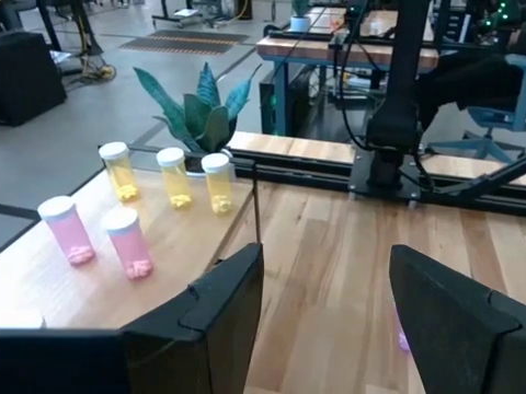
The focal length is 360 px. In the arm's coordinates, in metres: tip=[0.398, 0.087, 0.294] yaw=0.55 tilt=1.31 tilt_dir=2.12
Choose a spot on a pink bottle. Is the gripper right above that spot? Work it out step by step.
Pink bottle: at (119, 222)
Where the gripper would land: below the picture
Offset right in the picture: about -0.154 m
Offset up in the picture: about 0.139 m
Picture right, in the arm's axes = (cos(yaw), sin(yaw)) = (cos(0.55), sin(0.55)) = (0.853, 0.523)
Picture up, in the arm's axes = (-sin(yaw), cos(yaw)) = (-0.523, 0.853)
Move = offset right * picture right + offset up * picture up = -0.154 * (0.853, 0.523) + 0.139 * (-0.523, 0.853) = (-0.204, 0.038) m
Target = tip + move = (0.398, 0.087) + (-0.204, 0.038) = (0.194, 0.125) m
Distance to move = sqrt((-0.204)^2 + 0.038^2) = 0.208 m
Lined up (within 0.02 m)? 0.208 >= 0.02, so no
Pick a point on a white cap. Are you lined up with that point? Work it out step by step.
White cap: at (115, 149)
Where the gripper would land: below the picture
Offset right in the picture: about -0.208 m
Offset up in the picture: about 0.258 m
Picture right, in the arm's axes = (cos(yaw), sin(yaw)) = (cos(0.55), sin(0.55)) = (0.853, 0.523)
Picture up, in the arm's axes = (-sin(yaw), cos(yaw)) = (-0.523, 0.853)
Move = offset right * picture right + offset up * picture up = -0.208 * (0.853, 0.523) + 0.258 * (-0.523, 0.853) = (-0.312, 0.111) m
Target = tip + move = (0.398, 0.087) + (-0.312, 0.111) = (0.086, 0.198) m
Distance to move = sqrt((-0.312)^2 + 0.111^2) = 0.331 m
Lined up (within 0.02 m)? 0.331 >= 0.02, so no
